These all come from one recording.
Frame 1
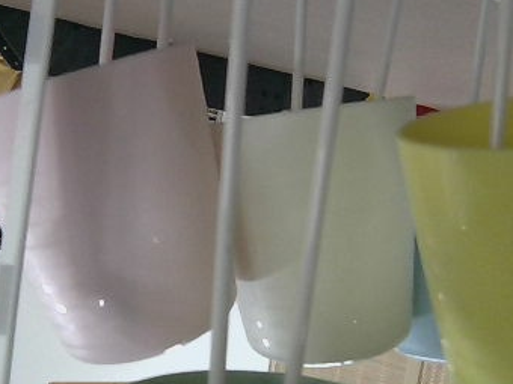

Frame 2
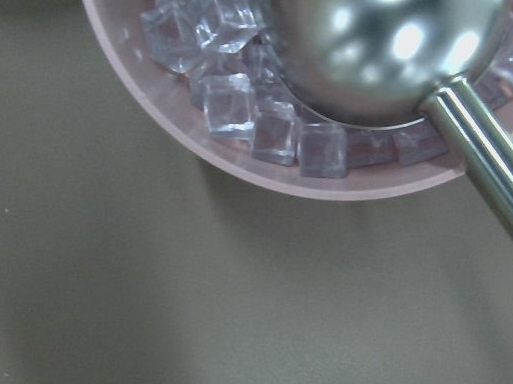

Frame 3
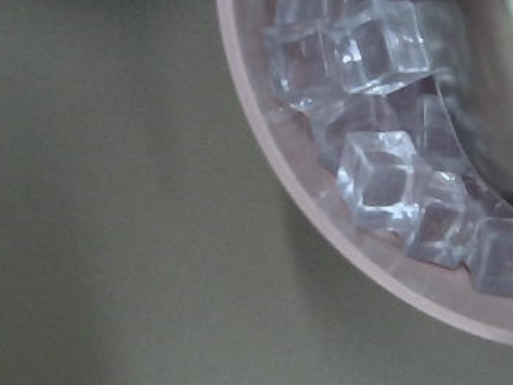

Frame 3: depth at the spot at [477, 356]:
0.27 meters
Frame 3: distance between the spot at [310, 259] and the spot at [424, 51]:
0.10 meters
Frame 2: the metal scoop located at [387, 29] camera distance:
0.16 meters
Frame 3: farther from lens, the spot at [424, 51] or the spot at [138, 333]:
the spot at [138, 333]
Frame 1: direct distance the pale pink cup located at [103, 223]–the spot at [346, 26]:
0.08 meters
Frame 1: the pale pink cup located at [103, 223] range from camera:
0.18 meters
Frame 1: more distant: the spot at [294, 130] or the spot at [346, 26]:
the spot at [294, 130]
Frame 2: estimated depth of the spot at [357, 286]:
0.27 meters
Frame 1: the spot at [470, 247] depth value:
0.15 meters
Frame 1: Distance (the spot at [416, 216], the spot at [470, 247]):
0.02 meters
